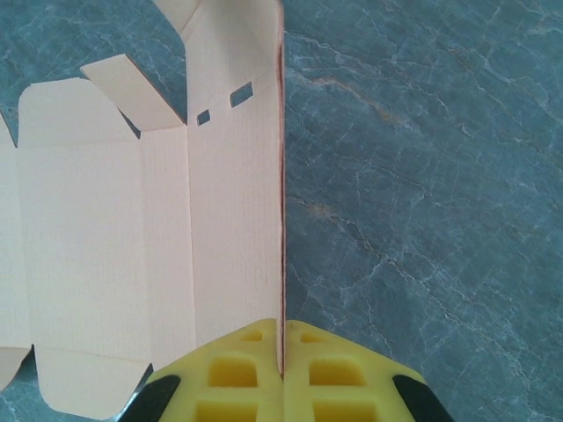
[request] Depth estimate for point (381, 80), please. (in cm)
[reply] 29 cm
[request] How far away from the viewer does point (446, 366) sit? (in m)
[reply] 0.25 m
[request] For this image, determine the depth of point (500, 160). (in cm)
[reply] 28 cm
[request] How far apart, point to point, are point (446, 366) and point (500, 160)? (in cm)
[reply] 17 cm
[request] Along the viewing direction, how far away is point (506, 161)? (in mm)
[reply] 279 mm
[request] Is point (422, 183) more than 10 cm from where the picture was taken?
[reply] yes
